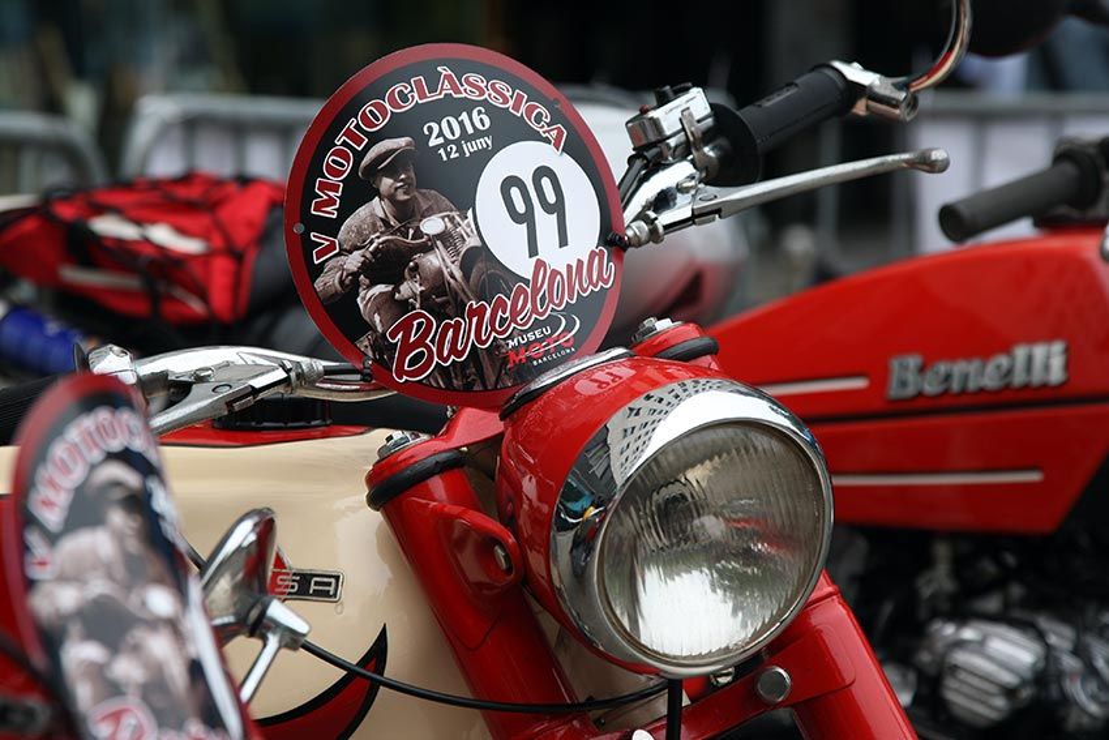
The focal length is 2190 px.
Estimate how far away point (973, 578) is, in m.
1.807
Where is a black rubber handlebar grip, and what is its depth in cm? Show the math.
Position in the image: (1026, 196)
Opposite edges: (940, 227), (1099, 170)
Size in pixels = √((1099 − 940)² + (227 − 170)²) = 169 px
Actual size ≈ 13.2 cm
Distance = focal length × actual size ÷ size in pixels = 2190 × 13.2 ÷ 169 = 171.1 cm
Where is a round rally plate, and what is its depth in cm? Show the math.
Position in the image: (454, 225)
Opposite edges: (384, 58), (519, 384)
Size in pixels = √((519 − 384)² + (384 − 58)²) = 353 px
Actual size ≈ 18.6 cm
Distance = focal length × actual size ÷ size in pixels = 2190 × 18.6 ÷ 353 = 115.4 cm
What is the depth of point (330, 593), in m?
1.184
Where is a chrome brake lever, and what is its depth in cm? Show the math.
Position in the image: (766, 191)
Opposite edges: (628, 225), (943, 152)
Size in pixels = √((943 − 628)² + (225 − 152)²) = 323 px
Actual size ≈ 18.2 cm
Distance = focal length × actual size ÷ size in pixels = 2190 × 18.2 ÷ 323 = 123.4 cm
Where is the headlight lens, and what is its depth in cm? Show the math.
Position in the image: (690, 526)
Opposite edges: (607, 651), (776, 403)
Size in pixels = √((776 − 607)² + (651 − 403)²) = 300 px
Actual size ≈ 14.6 cm
Distance = focal length × actual size ÷ size in pixels = 2190 × 14.6 ÷ 300 = 106.6 cm
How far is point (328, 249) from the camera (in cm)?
113.3
